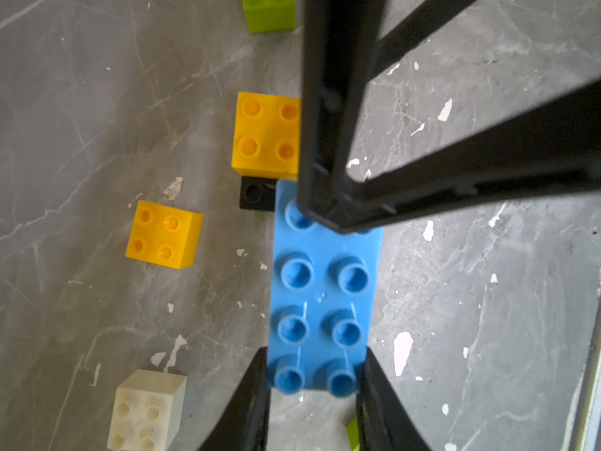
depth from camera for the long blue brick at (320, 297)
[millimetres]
76 millimetres.
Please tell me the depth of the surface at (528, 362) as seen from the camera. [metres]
0.168 metres.
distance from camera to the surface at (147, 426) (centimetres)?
14.6 centimetres.
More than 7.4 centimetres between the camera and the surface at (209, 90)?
Yes.
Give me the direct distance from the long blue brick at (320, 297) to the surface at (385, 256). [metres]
0.104 metres.
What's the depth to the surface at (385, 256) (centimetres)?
16.7 centimetres.
